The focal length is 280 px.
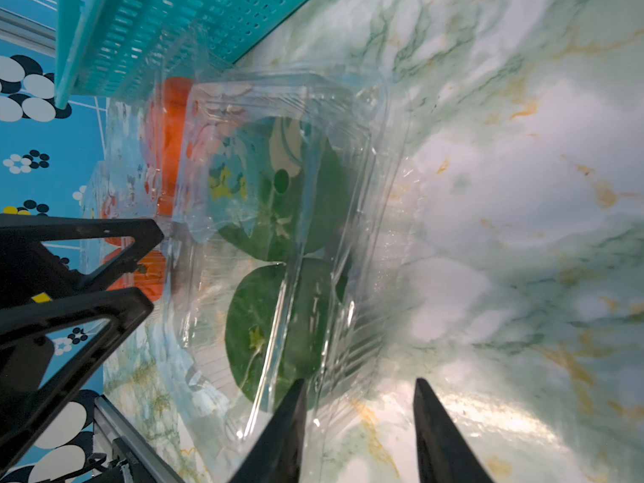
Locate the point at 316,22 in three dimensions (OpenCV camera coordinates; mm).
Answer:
(-3, -143, 196)

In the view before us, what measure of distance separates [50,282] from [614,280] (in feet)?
0.944

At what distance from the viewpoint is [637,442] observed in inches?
3.35

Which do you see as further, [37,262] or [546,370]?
[37,262]

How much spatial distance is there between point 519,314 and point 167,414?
40.9 cm

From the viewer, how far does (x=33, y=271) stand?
0.188m

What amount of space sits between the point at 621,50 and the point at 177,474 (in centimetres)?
49.2

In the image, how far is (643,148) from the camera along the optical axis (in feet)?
0.276

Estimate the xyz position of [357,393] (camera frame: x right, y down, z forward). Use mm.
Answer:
(21, 80, 162)

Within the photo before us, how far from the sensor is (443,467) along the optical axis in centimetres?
6.1

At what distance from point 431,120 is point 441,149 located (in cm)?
1.6

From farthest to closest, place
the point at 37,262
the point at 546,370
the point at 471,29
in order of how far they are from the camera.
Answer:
the point at 37,262
the point at 471,29
the point at 546,370

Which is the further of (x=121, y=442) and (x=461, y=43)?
(x=121, y=442)

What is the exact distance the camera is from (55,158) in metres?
0.660

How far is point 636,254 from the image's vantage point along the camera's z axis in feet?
0.281

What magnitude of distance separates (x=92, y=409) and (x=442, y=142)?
827 mm

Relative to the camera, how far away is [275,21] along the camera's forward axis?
0.218 meters

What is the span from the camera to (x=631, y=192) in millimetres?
86

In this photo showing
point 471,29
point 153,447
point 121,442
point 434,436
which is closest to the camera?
point 434,436

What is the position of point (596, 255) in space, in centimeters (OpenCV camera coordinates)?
(9.9, 0.5, 9.3)

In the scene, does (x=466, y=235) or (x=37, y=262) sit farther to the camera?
(x=37, y=262)

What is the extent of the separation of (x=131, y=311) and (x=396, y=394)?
0.137m

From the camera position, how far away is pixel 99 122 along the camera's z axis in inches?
28.04
